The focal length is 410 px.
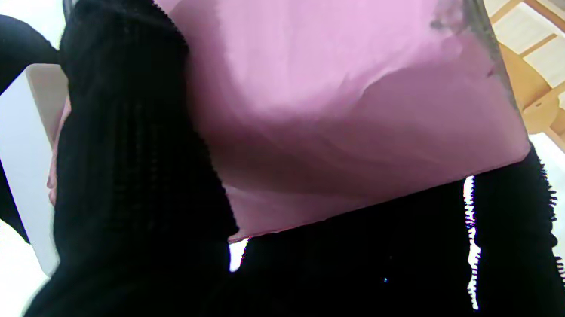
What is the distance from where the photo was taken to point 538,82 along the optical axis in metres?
0.401

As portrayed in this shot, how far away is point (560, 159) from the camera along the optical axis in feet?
1.185

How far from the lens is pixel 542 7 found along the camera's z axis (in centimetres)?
43.1

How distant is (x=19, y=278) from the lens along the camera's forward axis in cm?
74.5

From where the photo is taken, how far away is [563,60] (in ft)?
1.307

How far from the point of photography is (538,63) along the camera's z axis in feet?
1.348

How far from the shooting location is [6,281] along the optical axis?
2.529 ft
